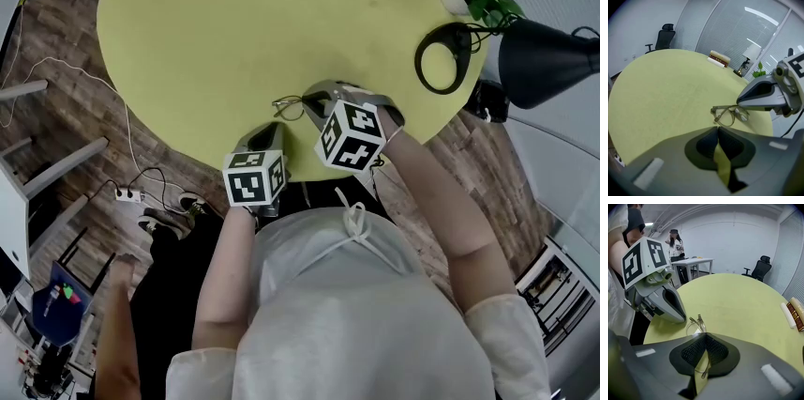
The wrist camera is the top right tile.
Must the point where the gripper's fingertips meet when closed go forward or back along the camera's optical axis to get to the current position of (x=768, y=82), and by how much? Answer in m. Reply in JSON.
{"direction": "back", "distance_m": 0.023}

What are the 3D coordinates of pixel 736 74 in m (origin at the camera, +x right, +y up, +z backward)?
(0.330, 0.259, -0.547)

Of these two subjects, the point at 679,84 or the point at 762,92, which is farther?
the point at 679,84

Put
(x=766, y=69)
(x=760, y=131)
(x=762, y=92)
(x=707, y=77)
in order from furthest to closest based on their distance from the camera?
(x=766, y=69)
(x=707, y=77)
(x=760, y=131)
(x=762, y=92)

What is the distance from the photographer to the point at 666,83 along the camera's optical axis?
0.155 meters

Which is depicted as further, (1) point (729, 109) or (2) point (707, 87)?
(2) point (707, 87)

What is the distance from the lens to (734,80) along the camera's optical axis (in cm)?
37.4

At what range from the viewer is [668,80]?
0.535 ft

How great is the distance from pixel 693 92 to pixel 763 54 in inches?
39.78

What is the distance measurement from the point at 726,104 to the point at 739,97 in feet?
0.175

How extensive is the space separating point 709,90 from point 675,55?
0.381m

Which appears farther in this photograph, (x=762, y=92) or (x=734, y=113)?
(x=734, y=113)

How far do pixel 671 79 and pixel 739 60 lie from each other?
0.934m

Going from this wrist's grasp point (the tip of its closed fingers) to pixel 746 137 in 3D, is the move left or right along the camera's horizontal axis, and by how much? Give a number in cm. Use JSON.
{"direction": "right", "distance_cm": 1.7}

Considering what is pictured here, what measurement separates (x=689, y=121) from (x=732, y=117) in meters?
0.112

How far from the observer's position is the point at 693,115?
121 mm

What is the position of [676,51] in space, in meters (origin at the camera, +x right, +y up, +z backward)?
(-0.281, 0.411, -0.416)

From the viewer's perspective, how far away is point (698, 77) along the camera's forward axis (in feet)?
0.745

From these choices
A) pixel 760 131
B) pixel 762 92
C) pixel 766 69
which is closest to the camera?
pixel 762 92

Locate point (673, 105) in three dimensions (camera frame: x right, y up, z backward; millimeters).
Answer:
(-72, -16, -122)

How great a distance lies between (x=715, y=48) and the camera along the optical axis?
2.602 feet

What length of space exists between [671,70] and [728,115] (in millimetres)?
258

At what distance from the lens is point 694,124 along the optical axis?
0.360 ft

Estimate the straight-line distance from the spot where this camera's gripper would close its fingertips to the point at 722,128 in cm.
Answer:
1.1

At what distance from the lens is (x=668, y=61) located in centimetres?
24.9

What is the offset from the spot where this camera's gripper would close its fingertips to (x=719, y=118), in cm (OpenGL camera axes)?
(0.2, 0.5, -1.8)

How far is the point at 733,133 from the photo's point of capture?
69 millimetres
